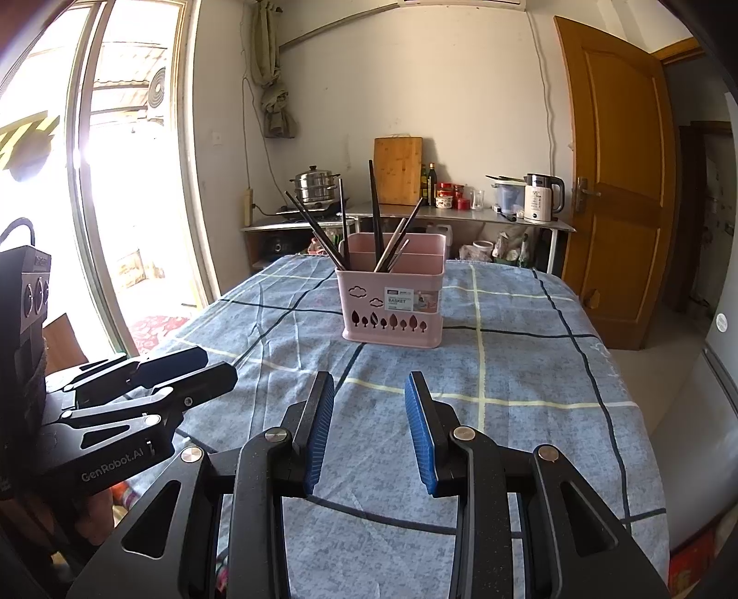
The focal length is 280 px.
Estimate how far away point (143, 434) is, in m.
0.079
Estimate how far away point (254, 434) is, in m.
0.271
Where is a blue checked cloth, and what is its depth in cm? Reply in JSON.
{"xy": [524, 369], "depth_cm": 32.5}
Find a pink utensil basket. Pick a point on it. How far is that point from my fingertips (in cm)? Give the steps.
Where the fingertips would meet: pixel (369, 387), depth ≈ 12.9 cm
Pink utensil basket: pixel (390, 308), depth ≈ 39.1 cm
Forward = object depth − fingertip depth = 39.1 − 12.9 = 26.2 cm
Right of the fingertips ≈ 3.2 cm
Down from the fingertips ≈ -3.7 cm
Total distance = √(forward² + right² + down²) = √(26.2² + 3.2² + (-3.7)²) = 26.7 cm
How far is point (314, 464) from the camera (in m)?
0.077
